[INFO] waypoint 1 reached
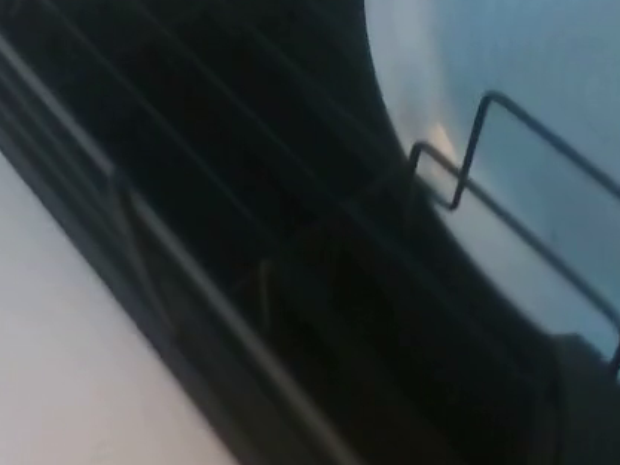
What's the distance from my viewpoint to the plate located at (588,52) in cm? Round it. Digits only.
26
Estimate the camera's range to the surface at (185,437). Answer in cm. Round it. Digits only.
32
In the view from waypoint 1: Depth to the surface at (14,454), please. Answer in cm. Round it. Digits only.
32
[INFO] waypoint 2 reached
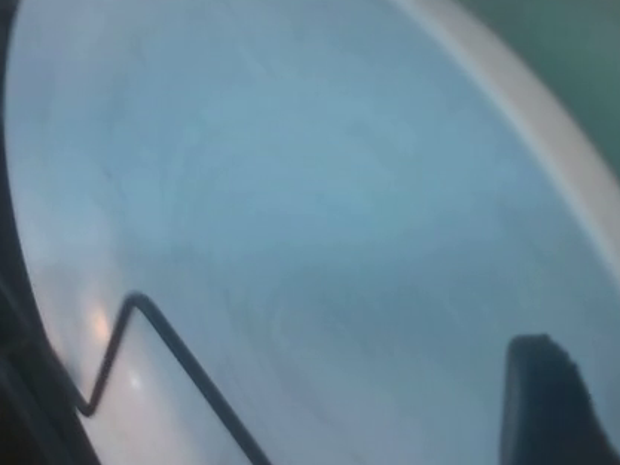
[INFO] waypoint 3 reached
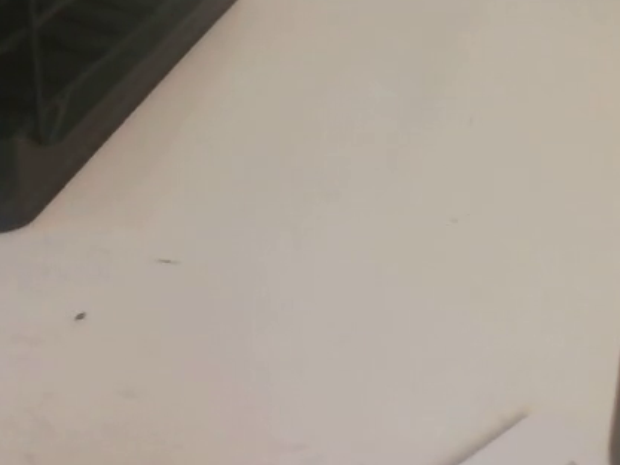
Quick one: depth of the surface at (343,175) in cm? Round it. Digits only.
47
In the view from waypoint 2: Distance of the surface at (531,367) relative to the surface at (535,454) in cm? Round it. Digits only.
2
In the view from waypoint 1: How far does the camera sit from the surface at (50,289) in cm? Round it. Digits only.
35
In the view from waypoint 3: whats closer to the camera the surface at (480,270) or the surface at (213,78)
surface at (480,270)
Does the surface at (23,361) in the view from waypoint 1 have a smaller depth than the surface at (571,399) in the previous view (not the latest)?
No
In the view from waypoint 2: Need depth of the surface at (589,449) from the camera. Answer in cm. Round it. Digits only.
8
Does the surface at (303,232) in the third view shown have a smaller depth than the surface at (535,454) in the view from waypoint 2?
No
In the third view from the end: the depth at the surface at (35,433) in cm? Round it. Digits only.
32
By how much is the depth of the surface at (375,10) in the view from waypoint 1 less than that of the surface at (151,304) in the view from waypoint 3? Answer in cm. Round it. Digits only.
7
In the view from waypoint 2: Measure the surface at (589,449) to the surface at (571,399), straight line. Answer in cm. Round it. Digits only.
1
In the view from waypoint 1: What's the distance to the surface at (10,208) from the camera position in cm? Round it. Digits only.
37
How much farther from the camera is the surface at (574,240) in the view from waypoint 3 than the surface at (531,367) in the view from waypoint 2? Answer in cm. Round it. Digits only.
35
